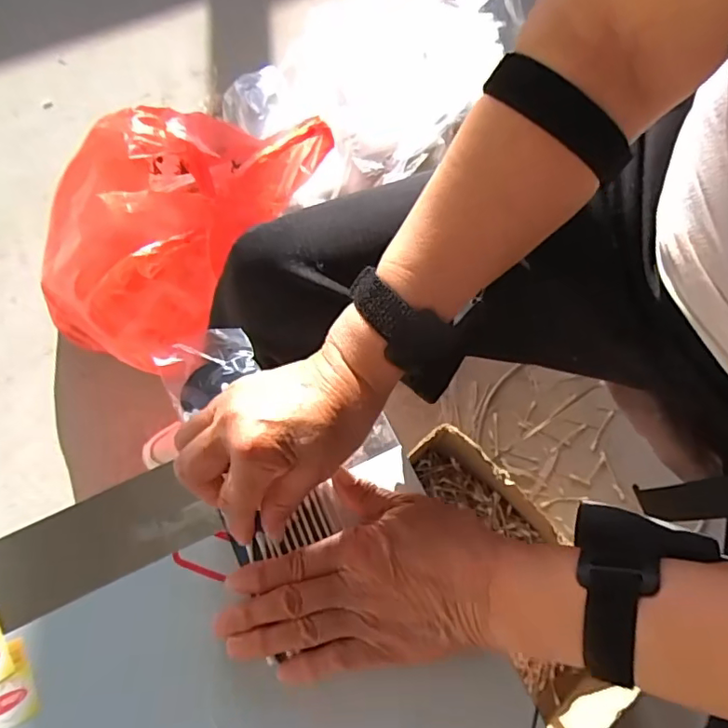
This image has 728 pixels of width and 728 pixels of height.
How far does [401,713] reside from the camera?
0.307m

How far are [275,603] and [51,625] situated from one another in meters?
0.136

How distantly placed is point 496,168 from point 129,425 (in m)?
0.750

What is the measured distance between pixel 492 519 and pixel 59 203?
758 mm

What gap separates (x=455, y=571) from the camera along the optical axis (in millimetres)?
290

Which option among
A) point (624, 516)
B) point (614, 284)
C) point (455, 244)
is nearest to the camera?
point (455, 244)

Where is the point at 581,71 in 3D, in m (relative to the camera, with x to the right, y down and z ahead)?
(0.097, -0.130, 0.240)

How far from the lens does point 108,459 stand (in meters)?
0.843

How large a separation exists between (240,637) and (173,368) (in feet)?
0.580

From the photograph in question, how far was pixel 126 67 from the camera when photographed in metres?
1.083

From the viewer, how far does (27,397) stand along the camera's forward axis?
82.3 cm

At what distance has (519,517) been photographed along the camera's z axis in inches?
27.78

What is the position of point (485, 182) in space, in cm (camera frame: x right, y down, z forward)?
(6.0, -9.0, 26.7)

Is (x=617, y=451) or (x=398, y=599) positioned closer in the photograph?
(x=398, y=599)

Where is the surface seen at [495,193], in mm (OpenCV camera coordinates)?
(66, -85, 270)

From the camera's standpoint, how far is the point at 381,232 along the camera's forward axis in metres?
0.375

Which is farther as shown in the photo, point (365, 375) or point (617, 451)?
point (617, 451)

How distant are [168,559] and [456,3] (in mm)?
848

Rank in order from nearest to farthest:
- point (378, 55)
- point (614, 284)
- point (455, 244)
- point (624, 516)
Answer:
point (455, 244) → point (624, 516) → point (614, 284) → point (378, 55)

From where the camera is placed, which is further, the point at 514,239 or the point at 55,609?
the point at 55,609

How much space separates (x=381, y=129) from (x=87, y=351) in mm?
581

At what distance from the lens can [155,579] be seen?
33.5 centimetres

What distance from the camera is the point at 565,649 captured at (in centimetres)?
26.1
